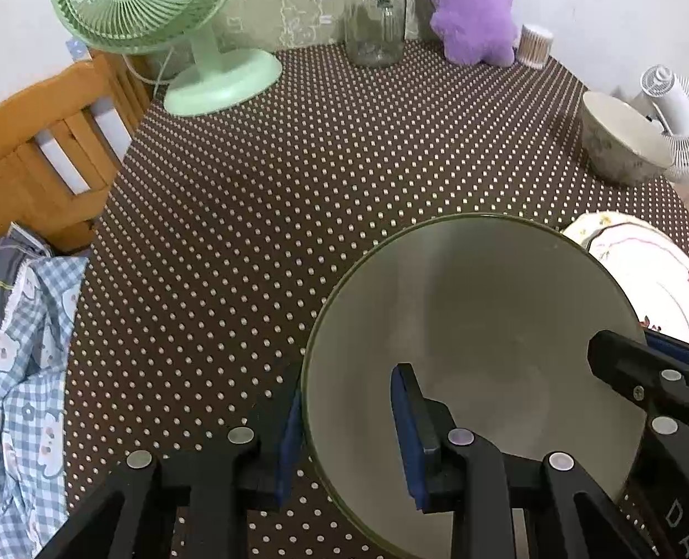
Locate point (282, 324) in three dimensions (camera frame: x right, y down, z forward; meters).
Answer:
(-0.042, 0.030, 0.224)

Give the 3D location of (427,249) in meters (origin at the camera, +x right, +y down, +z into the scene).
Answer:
(0.031, -0.011, 0.124)

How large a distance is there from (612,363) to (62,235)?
39.08 inches

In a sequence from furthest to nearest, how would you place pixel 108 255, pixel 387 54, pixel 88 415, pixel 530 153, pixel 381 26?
pixel 387 54 > pixel 381 26 > pixel 530 153 > pixel 108 255 > pixel 88 415

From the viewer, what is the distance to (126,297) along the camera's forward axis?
0.24 metres

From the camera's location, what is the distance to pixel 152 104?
40.0 centimetres

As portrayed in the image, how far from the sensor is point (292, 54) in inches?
17.29

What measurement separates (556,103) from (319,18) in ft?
1.24

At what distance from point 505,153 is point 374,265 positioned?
26.9 cm

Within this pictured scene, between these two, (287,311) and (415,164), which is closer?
(287,311)

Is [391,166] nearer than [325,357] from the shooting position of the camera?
No

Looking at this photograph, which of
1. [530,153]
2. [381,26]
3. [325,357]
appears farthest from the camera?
[381,26]

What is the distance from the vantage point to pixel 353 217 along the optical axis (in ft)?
0.87

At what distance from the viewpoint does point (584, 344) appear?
110mm

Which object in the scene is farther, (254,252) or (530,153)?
(530,153)

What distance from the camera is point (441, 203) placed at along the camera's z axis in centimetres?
26.8

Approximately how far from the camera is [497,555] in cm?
4.0

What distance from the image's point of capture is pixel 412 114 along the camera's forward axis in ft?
1.11

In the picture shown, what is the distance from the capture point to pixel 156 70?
420 millimetres

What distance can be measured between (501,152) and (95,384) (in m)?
0.42

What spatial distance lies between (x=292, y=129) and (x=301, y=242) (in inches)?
5.91

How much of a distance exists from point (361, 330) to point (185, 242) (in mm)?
210

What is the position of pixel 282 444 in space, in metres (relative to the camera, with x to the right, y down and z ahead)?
(-0.015, 0.041, 0.077)
